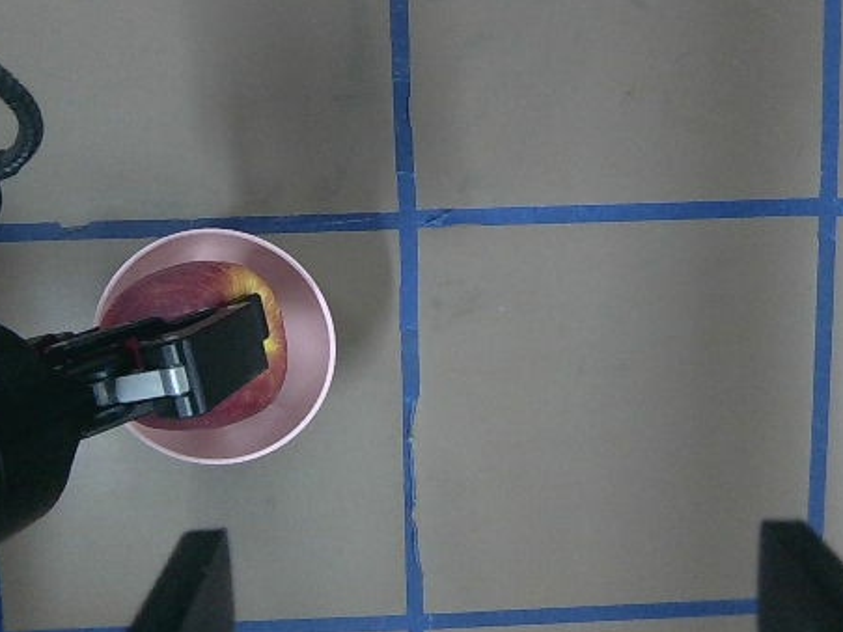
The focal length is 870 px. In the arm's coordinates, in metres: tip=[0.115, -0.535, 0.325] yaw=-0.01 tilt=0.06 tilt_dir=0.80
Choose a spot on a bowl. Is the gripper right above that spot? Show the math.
Bowl: at (306, 343)
Spot straight below the gripper: (428, 303)
Error right in the image ≈ -0.065 m
Error up in the image ≈ -0.015 m
Image right, in the arm's axes = (cos(yaw), sin(yaw)) = (cos(-0.01), sin(-0.01)) = (1.000, -0.010)
Image up, in the arm's axes = (-sin(yaw), cos(yaw)) = (0.010, 1.000)
Move = error right * image right + error up * image up = -0.065 * (1.000, -0.010) + (-0.015) * (0.010, 1.000) = (-0.065, -0.014) m
New position = tip + move = (0.115, -0.535) + (-0.065, -0.014) = (0.050, -0.549) m
Length of the move = sqrt((-0.065)^2 + (-0.014)^2) = 0.066 m
Lined up (within 0.02 m)? 0.066 >= 0.02, so no
